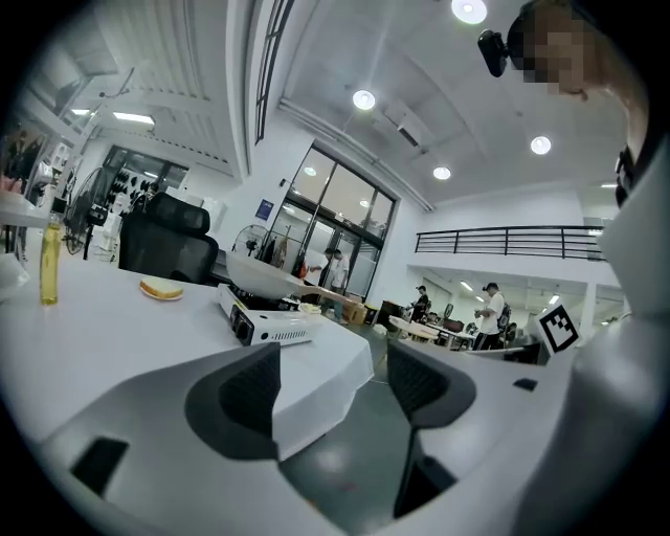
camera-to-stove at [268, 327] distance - 37 centimeters
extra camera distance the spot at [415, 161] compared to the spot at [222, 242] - 130 centimeters
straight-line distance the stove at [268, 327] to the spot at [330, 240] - 430 centimeters
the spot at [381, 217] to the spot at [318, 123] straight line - 356 centimeters
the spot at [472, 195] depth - 411 centimeters
